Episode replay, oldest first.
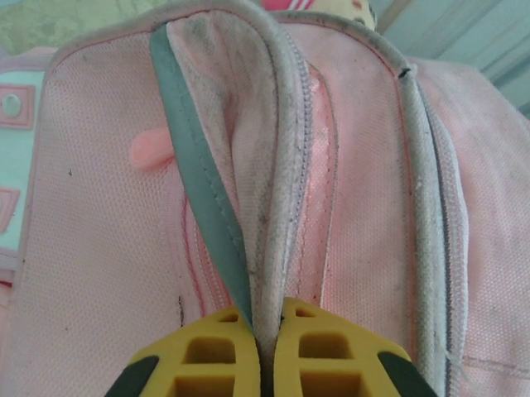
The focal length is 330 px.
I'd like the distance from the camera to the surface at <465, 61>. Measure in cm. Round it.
It's 58 cm away.
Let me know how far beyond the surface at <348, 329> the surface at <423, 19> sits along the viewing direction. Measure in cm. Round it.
Roughly 51 cm farther from the camera.
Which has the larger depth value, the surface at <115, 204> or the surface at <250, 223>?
I think the surface at <115, 204>.
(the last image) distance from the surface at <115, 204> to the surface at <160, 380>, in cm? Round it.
roughly 9 cm
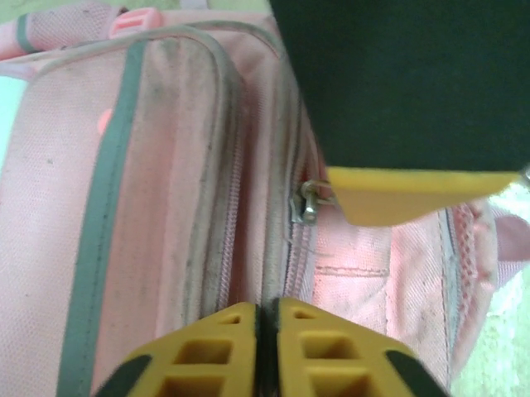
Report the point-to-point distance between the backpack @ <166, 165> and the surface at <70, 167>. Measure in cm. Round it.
I'd say 5 cm.
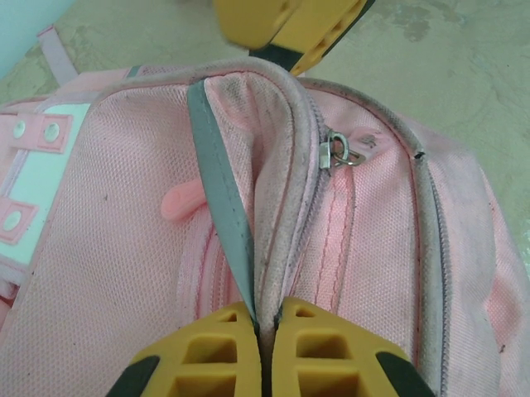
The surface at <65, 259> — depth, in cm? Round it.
Its depth is about 14 cm.
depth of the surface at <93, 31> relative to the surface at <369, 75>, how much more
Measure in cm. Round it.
That's about 9 cm.
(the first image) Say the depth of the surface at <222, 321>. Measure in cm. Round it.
Its depth is about 8 cm.
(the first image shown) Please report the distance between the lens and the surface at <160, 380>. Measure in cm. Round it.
The surface at <160, 380> sits about 6 cm away.
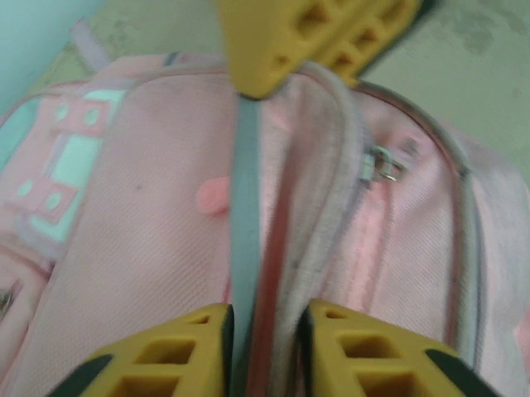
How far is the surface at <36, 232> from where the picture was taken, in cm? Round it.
Its depth is about 19 cm.
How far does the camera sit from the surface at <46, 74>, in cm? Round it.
Approximately 39 cm.
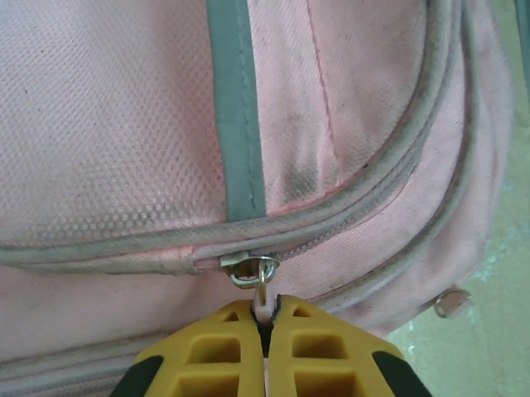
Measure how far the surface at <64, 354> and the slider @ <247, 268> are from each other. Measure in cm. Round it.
Looks like 6 cm.
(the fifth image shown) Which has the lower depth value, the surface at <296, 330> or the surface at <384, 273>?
Going with the surface at <296, 330>.
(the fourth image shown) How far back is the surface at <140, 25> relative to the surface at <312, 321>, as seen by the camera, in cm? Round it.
Close to 33 cm.
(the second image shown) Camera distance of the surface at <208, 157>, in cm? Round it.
It's roughly 11 cm from the lens.
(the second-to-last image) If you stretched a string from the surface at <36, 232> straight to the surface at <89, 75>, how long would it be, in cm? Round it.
26 cm
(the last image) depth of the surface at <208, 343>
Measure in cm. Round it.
Looks like 7 cm.
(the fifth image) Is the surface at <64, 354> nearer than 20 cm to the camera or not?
Yes
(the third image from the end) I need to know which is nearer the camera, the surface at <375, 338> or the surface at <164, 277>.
the surface at <375, 338>
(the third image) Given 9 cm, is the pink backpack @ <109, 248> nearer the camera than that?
No
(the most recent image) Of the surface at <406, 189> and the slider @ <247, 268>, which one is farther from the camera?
It would be the surface at <406, 189>.
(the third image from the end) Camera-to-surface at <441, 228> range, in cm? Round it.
Its depth is about 11 cm.
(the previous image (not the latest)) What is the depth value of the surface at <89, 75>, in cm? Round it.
Its depth is about 38 cm.
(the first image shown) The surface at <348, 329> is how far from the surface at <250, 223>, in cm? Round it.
They're about 3 cm apart.
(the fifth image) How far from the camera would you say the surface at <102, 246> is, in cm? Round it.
The camera is 8 cm from the surface at <102, 246>.
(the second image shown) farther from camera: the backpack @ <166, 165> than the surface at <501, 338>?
No
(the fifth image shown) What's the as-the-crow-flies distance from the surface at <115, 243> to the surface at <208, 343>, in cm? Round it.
About 3 cm, straight-line.
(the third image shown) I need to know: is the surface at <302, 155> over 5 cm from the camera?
Yes
